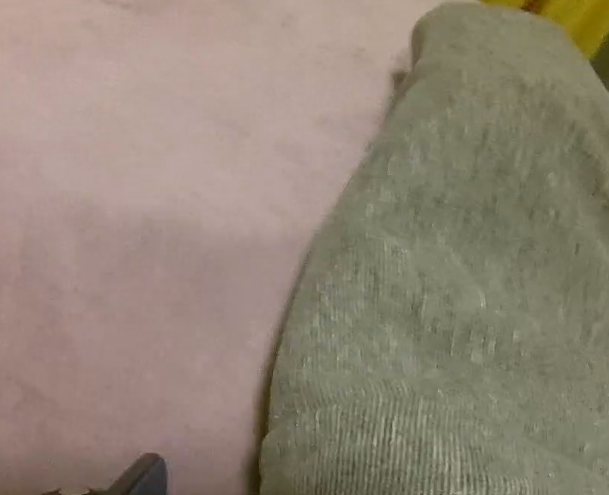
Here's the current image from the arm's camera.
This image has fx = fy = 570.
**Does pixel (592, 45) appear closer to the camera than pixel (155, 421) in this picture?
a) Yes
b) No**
b

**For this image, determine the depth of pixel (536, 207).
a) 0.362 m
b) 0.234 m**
b

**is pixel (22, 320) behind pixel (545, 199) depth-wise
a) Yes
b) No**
b

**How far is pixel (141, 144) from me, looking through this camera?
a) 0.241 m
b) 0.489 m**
a

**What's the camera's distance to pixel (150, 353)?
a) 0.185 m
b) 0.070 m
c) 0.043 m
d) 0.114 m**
a

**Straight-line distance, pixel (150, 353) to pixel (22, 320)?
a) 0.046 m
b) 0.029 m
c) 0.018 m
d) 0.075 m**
a

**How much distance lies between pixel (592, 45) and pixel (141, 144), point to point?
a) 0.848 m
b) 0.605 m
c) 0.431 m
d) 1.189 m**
d

